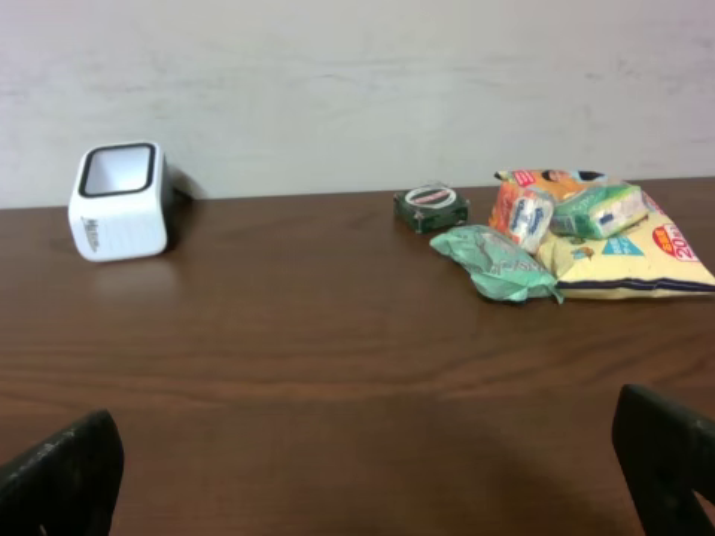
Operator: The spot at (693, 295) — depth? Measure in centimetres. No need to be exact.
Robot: 40 cm
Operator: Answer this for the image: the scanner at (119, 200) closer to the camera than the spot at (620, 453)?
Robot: no
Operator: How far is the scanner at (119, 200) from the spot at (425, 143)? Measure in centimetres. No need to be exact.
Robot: 33 cm
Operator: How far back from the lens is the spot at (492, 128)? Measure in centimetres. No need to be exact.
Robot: 56 cm
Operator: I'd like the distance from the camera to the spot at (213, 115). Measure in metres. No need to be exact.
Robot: 0.55 m
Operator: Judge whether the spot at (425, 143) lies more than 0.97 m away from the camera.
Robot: no
